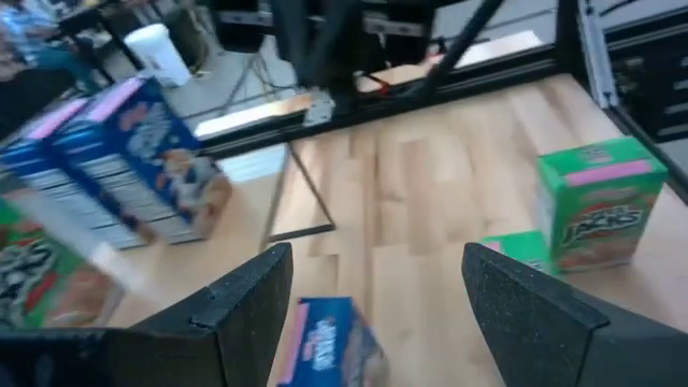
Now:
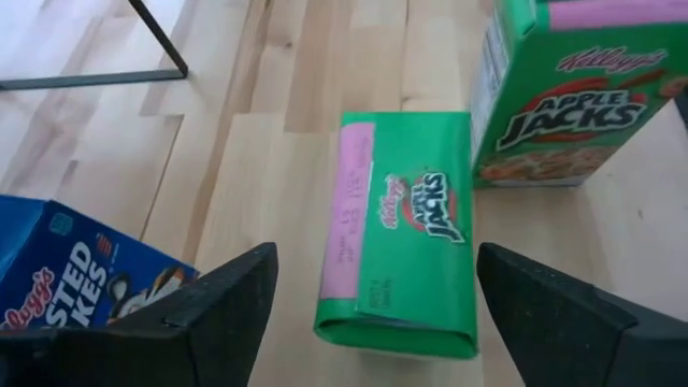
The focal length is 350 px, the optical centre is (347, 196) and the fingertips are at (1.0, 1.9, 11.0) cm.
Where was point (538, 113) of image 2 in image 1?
[579, 223]
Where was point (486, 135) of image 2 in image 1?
[553, 239]
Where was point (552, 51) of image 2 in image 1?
[575, 194]
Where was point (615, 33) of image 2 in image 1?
[604, 183]
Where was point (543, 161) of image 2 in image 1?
[594, 250]
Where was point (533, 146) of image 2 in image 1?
[584, 241]
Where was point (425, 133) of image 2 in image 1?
[516, 247]
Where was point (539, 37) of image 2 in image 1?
[566, 190]
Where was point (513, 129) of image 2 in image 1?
[568, 233]
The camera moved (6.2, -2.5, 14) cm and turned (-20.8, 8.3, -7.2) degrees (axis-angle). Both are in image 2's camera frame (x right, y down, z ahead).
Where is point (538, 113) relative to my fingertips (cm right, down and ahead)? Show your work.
Same point in image 1: (579, 223)
Lens distortion: small, but the parallax is too slight for a reliable depth
Depth ≈ 15.7 cm
Right of the camera ≈ 8.7 cm
Down from the camera ≈ -3.8 cm
Offset = (right, down, depth) − fingertips = (8.7, -3.8, 15.7) − (1.0, 1.9, 11.0) = (7.7, -5.7, 4.7) cm
Would the fingertips close on that exact spot? no
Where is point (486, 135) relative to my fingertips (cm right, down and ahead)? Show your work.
Same point in image 1: (553, 239)
Lens distortion: small
Without the rotation = (553, 239) rotated by (20.8, -8.3, 7.2) degrees = (492, 133)
Shift in x = 492 − 486 = 6 px, too small to triangulate
Depth ≈ 17.5 cm
Right of the camera = (x − centre x) × depth ÷ focal length = (486 − 347) × 17.5 ÷ 350 = 7.0 cm
Down from the camera = (y − centre y) × depth ÷ focal length = (135 − 196) × 17.5 ÷ 350 = -3.0 cm
Offset = (right, down, depth) − fingertips = (7.0, -3.0, 17.5) − (1.0, 1.9, 11.0) = (6.0, -4.9, 6.5) cm
Would the fingertips close on that exact spot? no
